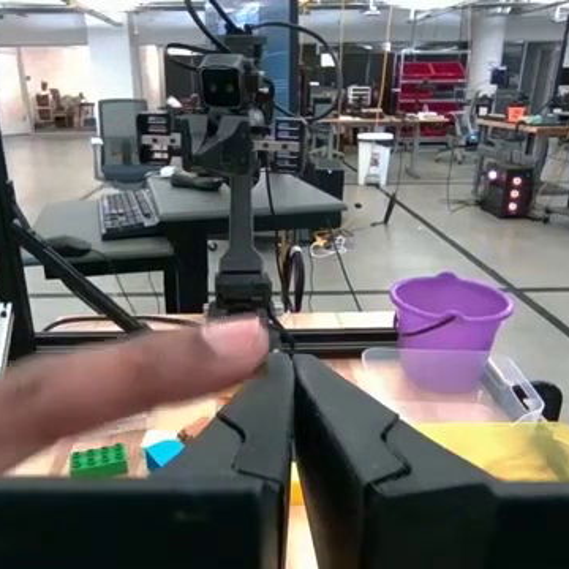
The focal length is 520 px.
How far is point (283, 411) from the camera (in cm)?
7.8
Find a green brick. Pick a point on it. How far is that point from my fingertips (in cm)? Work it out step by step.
Where the fingertips would meet: pixel (294, 373), depth ~ 10.9 cm
Green brick: pixel (97, 463), depth ~ 58.3 cm
Ahead = object depth - fingertip depth = 58.3 - 10.9 = 47.4 cm
Right of the fingertips ~ -17.8 cm
Down from the fingertips ~ 18.4 cm
Straight-line distance = sqrt(ahead**2 + right**2 + down**2) = sqrt(47.4**2 + (-17.8)**2 + 18.4**2) = 53.9 cm
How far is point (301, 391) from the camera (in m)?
0.090
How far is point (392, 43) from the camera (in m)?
5.163
